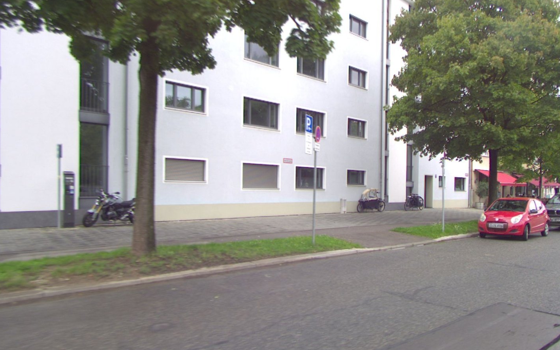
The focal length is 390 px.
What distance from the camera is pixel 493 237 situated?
521 inches

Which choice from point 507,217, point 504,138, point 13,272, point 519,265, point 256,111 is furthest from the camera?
point 256,111

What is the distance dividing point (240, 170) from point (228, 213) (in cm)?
191

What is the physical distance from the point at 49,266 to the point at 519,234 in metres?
14.9

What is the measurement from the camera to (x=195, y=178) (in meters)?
16.2

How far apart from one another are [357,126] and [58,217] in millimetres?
17928

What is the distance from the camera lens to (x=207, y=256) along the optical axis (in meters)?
8.25

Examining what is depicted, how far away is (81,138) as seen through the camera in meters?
16.2

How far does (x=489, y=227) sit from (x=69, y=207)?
14084 mm

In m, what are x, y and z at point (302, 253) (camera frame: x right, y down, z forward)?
(0.54, 1.80, 9.26)

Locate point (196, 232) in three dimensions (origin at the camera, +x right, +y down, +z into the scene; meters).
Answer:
(-2.51, 1.68, 11.95)

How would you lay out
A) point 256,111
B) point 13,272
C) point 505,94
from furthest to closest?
1. point 256,111
2. point 505,94
3. point 13,272

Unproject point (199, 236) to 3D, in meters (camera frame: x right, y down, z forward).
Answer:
(-2.30, 1.69, 11.24)

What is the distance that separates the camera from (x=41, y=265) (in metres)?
6.94

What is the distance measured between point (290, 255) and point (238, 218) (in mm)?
7693

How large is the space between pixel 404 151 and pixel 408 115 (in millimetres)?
9758

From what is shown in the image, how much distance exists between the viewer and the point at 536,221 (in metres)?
13.5

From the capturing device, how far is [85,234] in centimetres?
1100

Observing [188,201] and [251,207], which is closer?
[188,201]

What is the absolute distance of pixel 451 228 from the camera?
1411cm

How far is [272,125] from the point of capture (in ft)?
62.1

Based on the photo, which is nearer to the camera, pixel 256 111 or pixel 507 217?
pixel 507 217

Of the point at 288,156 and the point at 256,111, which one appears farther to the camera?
the point at 256,111
